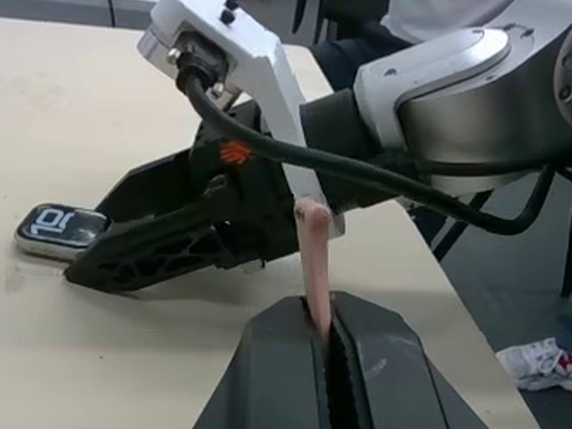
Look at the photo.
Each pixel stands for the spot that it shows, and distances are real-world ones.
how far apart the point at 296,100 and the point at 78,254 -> ~117 millimetres.
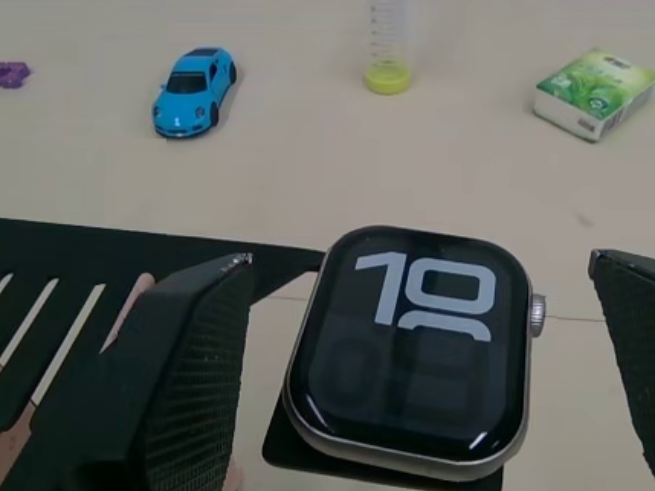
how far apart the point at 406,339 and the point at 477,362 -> ~11 millimetres.
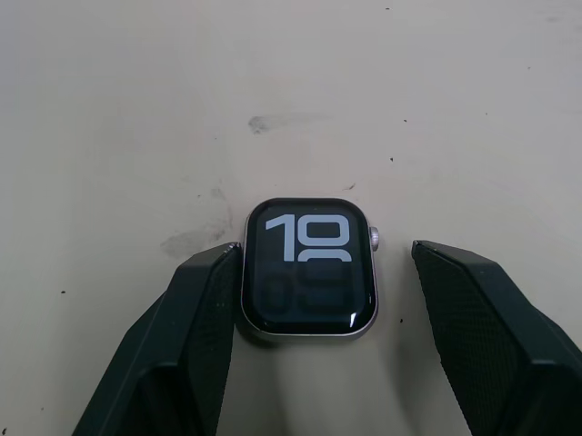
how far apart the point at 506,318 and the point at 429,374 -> ~33 millimetres.
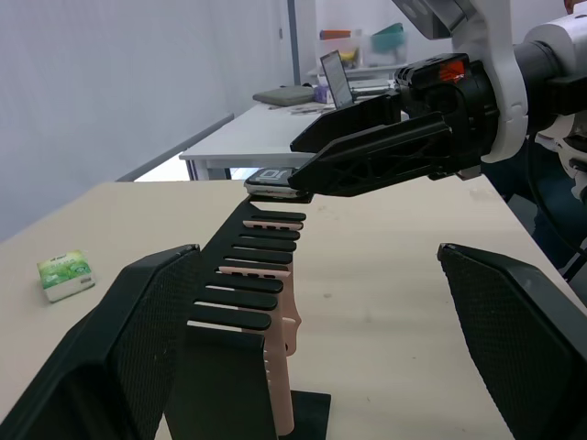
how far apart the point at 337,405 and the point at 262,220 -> ~188 millimetres.
